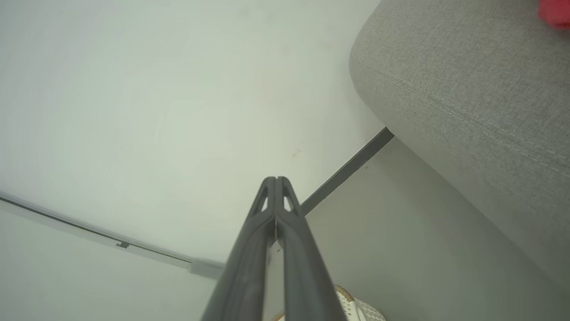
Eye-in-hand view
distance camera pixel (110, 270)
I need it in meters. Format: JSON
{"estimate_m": 0.702}
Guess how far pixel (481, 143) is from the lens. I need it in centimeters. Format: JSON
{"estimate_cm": 17.6}
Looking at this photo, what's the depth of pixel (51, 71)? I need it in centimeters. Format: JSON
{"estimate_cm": 44.4}
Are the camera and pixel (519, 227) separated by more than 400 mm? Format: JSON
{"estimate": false}
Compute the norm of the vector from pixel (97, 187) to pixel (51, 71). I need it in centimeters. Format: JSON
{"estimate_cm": 33.8}
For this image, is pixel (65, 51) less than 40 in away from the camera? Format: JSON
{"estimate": true}
